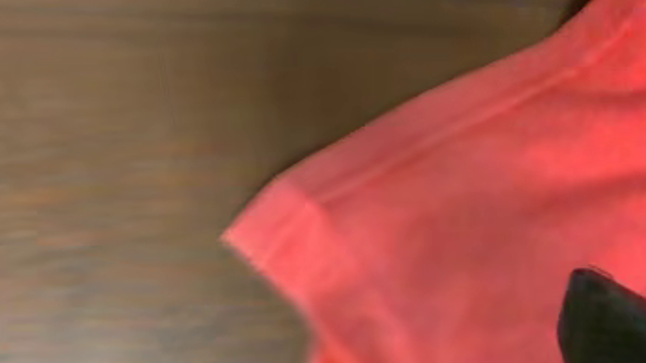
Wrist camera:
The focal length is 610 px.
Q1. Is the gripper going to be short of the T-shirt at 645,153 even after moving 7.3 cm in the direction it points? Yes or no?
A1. yes

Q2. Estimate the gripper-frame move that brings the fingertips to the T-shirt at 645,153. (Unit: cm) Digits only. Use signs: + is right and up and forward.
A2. +12.8, -3.0, +10.8

